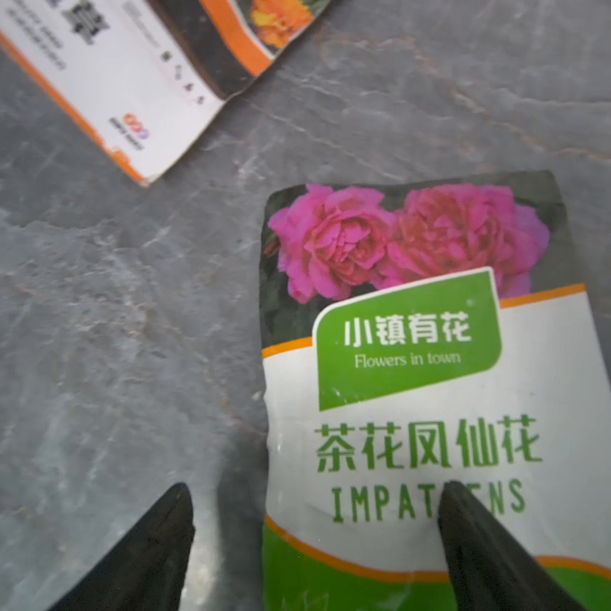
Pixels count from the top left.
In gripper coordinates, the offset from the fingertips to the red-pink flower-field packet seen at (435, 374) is 34 millimetres to the right, 24 millimetres up and 21 millimetres forward.
